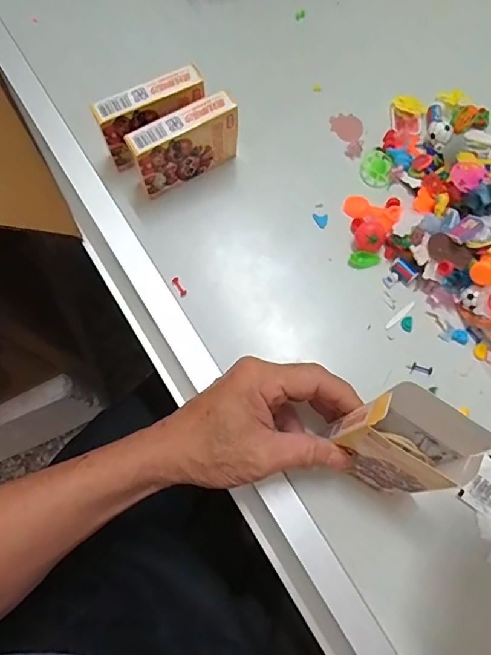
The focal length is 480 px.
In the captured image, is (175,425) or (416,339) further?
(416,339)

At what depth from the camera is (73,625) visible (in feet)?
1.278

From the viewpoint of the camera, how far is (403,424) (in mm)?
301

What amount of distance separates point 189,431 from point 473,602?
0.247 metres

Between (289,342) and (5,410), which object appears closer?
(289,342)

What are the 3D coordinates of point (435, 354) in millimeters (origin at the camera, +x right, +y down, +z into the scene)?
(157, 22, 396)

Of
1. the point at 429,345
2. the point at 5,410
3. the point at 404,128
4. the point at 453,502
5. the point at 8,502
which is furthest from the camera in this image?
the point at 5,410

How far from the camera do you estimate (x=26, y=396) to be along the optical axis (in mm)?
764

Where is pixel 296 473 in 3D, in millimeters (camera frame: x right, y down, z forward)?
(39, 111, 364)

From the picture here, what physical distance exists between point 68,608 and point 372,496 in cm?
26.3

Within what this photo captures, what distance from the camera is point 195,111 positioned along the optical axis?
1.240ft

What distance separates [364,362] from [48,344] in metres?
0.428

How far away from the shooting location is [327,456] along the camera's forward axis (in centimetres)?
32.3

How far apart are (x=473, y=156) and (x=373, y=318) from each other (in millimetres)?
166

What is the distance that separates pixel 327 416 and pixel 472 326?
0.495 ft

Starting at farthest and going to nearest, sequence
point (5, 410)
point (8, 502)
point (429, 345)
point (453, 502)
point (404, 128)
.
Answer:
point (5, 410)
point (404, 128)
point (429, 345)
point (453, 502)
point (8, 502)

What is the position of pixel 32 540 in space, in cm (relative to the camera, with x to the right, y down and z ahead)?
(-13.1, 13.2, 29.6)

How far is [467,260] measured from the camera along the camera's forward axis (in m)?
0.389

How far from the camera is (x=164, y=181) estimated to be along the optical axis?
413mm

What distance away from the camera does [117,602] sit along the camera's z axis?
41.2 cm

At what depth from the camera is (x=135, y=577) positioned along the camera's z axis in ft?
1.396

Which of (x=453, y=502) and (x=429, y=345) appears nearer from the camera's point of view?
(x=453, y=502)

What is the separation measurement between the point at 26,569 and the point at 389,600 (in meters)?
0.251
